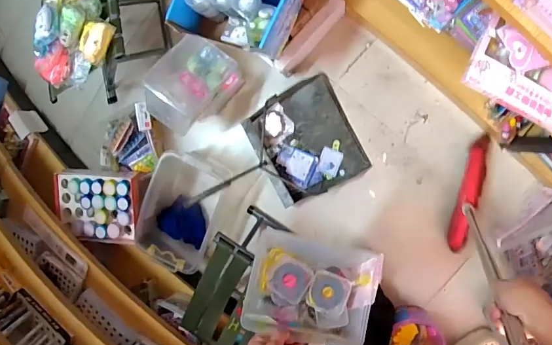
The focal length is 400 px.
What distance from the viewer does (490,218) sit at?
990 millimetres

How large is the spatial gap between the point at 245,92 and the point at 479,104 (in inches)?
25.32

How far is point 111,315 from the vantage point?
901 millimetres

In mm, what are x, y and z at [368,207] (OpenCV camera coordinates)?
(257, 98, 1094)

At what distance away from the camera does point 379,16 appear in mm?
970

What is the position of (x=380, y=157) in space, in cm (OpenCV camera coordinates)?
(28.1, -4.1, 106.4)

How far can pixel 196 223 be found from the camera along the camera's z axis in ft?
3.65

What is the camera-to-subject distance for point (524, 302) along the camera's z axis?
0.36m

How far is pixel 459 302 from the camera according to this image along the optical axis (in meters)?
1.10

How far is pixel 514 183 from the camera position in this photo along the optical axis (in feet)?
3.18

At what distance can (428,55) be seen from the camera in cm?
96.2

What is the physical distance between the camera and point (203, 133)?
3.782 feet

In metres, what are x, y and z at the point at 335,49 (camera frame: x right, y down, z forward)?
(0.145, -0.335, 1.064)
